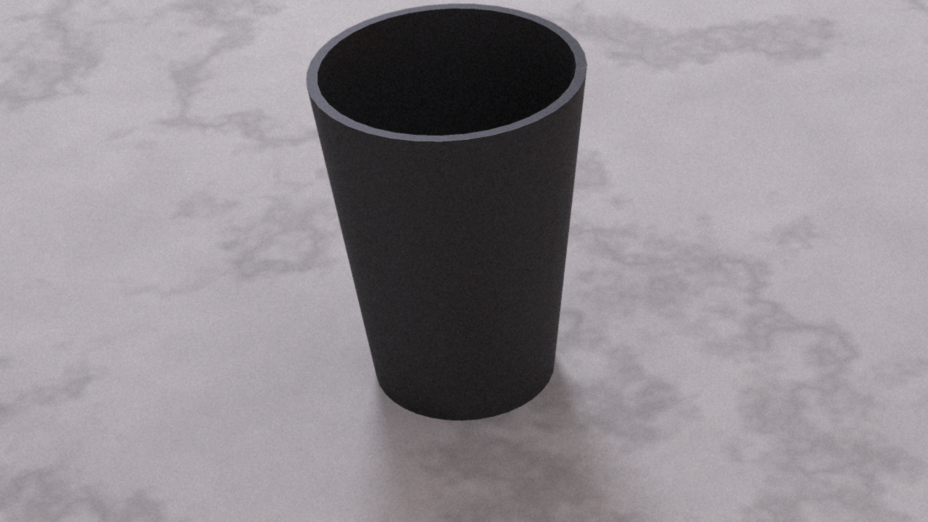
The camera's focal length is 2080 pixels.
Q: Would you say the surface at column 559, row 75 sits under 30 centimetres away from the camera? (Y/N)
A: N
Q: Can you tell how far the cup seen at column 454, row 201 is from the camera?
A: 54.7 centimetres
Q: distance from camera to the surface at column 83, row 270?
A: 67.4 centimetres
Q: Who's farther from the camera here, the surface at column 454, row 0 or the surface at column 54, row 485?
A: The surface at column 454, row 0
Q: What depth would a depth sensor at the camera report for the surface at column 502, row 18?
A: 59.2 centimetres
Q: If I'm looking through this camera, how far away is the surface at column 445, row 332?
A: 57.8 centimetres
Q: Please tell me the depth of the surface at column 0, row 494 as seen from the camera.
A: 58.4 centimetres
